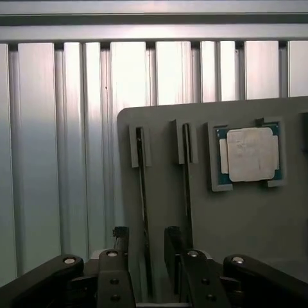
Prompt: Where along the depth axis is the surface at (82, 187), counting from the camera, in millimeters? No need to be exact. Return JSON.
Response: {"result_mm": 217}

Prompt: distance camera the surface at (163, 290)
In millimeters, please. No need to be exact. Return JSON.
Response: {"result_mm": 217}

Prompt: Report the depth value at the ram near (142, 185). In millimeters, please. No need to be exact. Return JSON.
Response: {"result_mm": 212}

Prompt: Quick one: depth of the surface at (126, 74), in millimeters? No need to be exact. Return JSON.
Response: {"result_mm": 223}

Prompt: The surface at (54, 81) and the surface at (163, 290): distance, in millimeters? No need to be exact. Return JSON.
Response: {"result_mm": 205}

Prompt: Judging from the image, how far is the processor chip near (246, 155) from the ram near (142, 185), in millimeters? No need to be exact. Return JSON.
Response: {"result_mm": 88}

